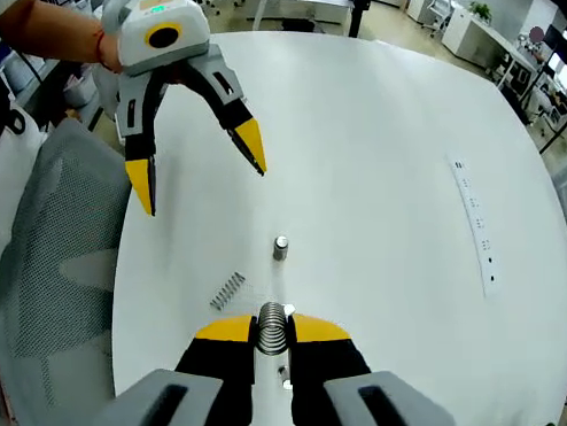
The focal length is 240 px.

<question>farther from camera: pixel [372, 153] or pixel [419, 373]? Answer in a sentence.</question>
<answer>That would be pixel [372, 153].</answer>
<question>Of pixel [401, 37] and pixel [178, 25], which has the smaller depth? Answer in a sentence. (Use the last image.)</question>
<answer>Pixel [178, 25] is closer to the camera.</answer>
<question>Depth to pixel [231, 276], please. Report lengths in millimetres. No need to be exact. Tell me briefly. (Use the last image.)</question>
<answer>285 mm or so.</answer>
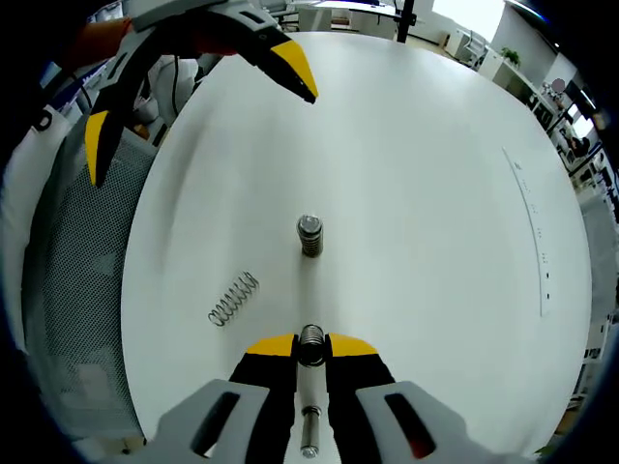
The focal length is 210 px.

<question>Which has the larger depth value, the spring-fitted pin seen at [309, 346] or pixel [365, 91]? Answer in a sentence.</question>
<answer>Pixel [365, 91] is the more distant one.</answer>
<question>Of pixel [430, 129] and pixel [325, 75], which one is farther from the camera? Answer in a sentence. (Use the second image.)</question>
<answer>Pixel [325, 75] is more distant.</answer>
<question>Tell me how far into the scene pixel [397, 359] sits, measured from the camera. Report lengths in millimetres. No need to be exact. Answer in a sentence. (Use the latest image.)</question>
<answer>I'd say 140 mm.</answer>
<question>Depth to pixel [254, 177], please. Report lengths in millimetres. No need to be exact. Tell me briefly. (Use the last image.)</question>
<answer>Close to 191 mm.</answer>
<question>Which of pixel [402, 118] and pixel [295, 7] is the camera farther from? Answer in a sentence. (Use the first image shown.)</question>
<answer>Pixel [295, 7] lies farther out.</answer>
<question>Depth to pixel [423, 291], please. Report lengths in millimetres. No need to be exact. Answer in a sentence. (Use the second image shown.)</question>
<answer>That's 157 mm.</answer>
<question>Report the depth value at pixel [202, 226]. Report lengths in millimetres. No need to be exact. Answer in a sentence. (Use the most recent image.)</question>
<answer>It's roughly 176 mm from the lens.</answer>
